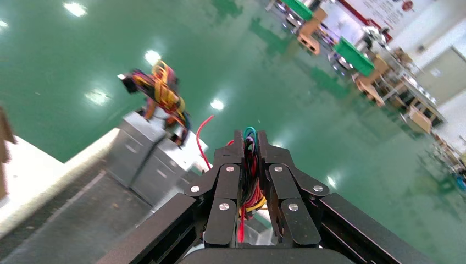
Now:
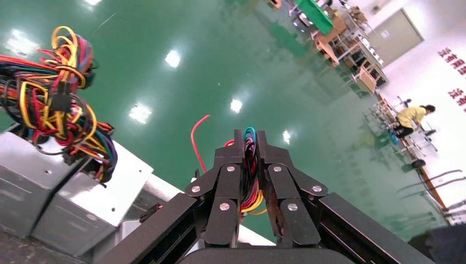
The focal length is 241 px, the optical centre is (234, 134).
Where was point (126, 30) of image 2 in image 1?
[183, 79]
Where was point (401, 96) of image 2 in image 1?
[464, 136]
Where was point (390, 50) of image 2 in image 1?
[444, 88]
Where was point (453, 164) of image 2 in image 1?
out of view
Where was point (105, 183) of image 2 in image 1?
[181, 148]
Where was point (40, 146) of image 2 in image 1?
[149, 120]
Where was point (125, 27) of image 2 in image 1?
[182, 76]
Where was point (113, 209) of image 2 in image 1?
[184, 162]
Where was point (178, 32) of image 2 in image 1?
[225, 79]
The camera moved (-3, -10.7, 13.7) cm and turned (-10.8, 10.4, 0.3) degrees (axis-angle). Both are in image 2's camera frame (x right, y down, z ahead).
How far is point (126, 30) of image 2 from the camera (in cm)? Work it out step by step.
Same point in image 1: (183, 79)
Lens distortion: small
Corrected for the turn = (183, 79) rotated by (10.8, -10.4, -0.3) degrees = (129, 24)
Parallax in y = 24 - 30 = -6 px, too small to triangulate
Depth by eye ≈ 174.2 cm
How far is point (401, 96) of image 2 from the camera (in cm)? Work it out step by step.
Same point in image 1: (464, 136)
Lens distortion: small
Corrected for the turn = (464, 136) rotated by (10.8, -10.4, -0.3) degrees = (395, 92)
Parallax in x = 395 - 401 = -6 px, too small to triangulate
Depth by eye ≈ 601.3 cm
